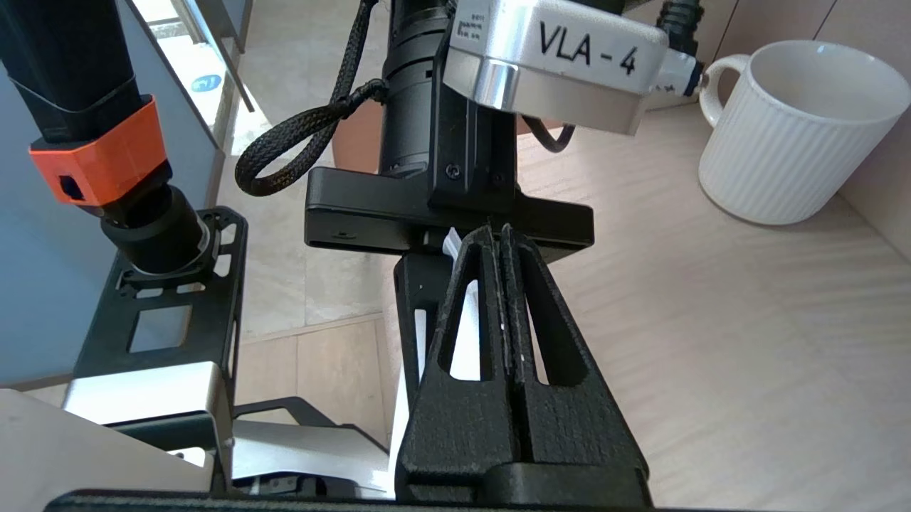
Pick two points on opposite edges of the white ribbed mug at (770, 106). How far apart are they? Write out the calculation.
Physical size ≈ 12.2 cm
Endpoints: (717, 60), (849, 176)
Size in pixels = √((849 - 717)² + (176 - 60)²) = 176 px
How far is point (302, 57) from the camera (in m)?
2.10
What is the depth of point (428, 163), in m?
0.15
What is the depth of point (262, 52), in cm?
215.2
